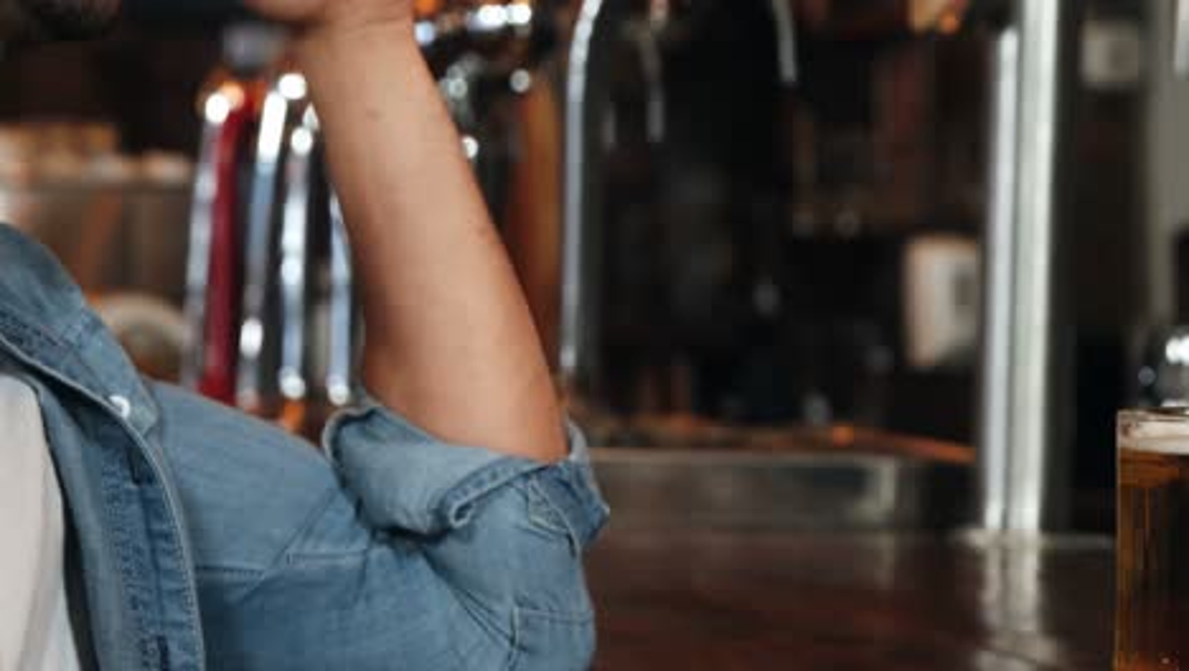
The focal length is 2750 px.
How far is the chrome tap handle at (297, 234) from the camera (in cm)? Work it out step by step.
Edges: (303, 111), (292, 401)
Real size ≈ 37.6 cm
Size in pixels = √((303 - 292)² + (401 - 111)²) = 290 px
Distance = focal length · real size / size in pixels = 2750 · 37.6 / 290 = 356.6 cm
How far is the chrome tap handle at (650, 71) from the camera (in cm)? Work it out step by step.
Edges: (652, 0), (649, 142)
Real size ≈ 11.8 cm
Size in pixels = √((652 - 649)² + (142 - 0)²) = 142 px
Distance = focal length · real size / size in pixels = 2750 · 11.8 / 142 = 228.5 cm
